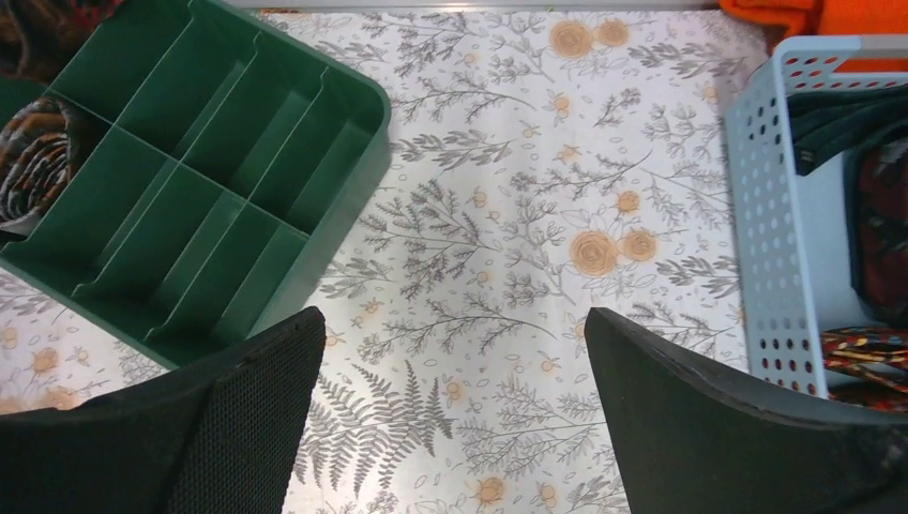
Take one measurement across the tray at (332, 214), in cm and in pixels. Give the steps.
Real size ≈ 23.1 cm
Opposite edges: (99, 325), (276, 30)
Apparent size = √((276 − 99)² + (325 − 30)²) = 344 px
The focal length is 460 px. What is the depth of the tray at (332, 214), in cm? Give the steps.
Depth = focal length × real size ÷ apparent size = 460 × 23.1 ÷ 344 = 30.9 cm
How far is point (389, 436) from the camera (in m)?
0.367
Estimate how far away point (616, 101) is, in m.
0.417
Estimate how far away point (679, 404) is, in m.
0.089
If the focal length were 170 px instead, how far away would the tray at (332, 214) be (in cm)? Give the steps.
Depth = focal length × real size ÷ apparent size = 170 × 23.1 ÷ 344 = 11.4 cm
